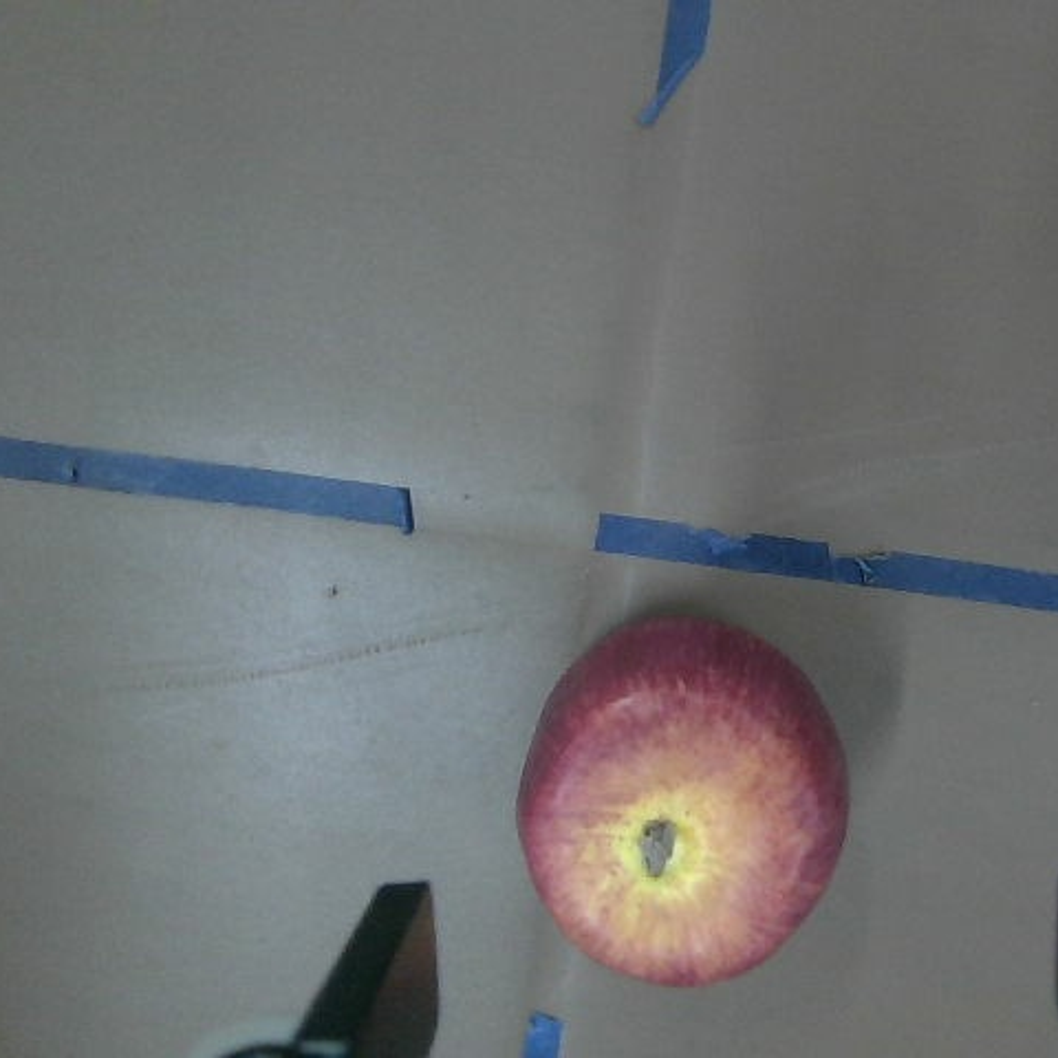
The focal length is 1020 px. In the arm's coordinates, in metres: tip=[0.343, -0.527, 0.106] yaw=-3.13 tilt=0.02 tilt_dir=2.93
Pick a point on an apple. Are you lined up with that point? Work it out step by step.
Apple: pixel (682, 799)
Spot straight below the gripper: (722, 799)
Gap right in the image ≈ -0.008 m
Gap up in the image ≈ -0.001 m
Image right, in the arm's axes = (cos(yaw), sin(yaw)) = (cos(-3.13), sin(-3.13)) = (-1.000, -0.012)
Image up, in the arm's axes = (-sin(yaw), cos(yaw)) = (0.012, -1.000)
Move = gap right × image right + gap up × image up = -0.008 × (-1.000, -0.012) + (-0.001) × (0.012, -1.000) = (0.008, 0.001) m
Goal = tip + move = (0.343, -0.527) + (0.008, 0.001) = (0.351, -0.526) m
Length of the move = √(0.008² + 0.001²) = 0.008 m
Lined up (within 0.02 m)? 0.008 < 0.02, so yes
